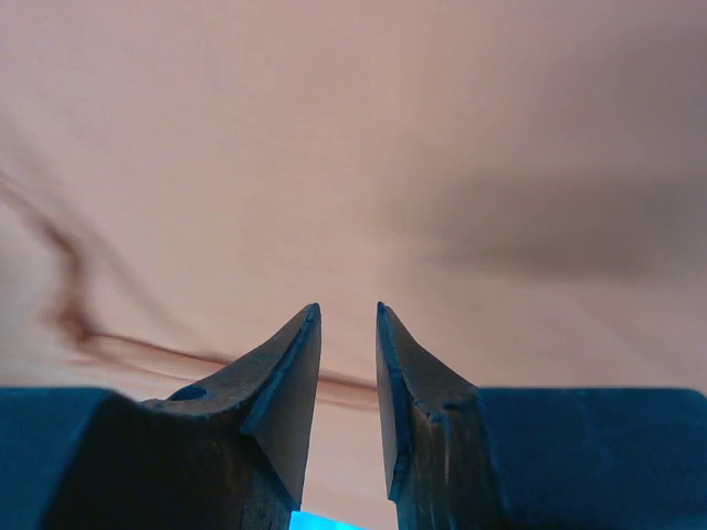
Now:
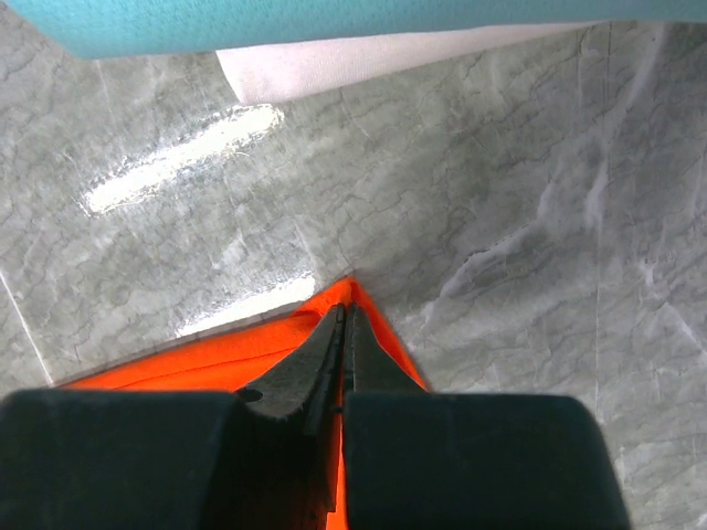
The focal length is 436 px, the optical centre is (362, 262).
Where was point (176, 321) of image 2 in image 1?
out of view
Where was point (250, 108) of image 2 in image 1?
out of view
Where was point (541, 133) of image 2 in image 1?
out of view
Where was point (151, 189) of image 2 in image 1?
out of view
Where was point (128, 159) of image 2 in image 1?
out of view
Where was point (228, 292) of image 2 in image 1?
out of view
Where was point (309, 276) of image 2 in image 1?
out of view
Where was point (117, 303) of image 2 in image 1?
out of view
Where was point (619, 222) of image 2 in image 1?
out of view
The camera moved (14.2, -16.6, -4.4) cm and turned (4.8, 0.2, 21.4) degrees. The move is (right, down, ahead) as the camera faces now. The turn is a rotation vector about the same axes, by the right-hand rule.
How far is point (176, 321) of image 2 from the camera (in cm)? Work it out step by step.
Same point in image 1: out of view, so can't triangulate
Estimated depth ≈ 16.8 cm
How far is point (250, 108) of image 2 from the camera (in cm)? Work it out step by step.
Same point in image 1: out of view, so can't triangulate
Estimated depth ≈ 13.5 cm
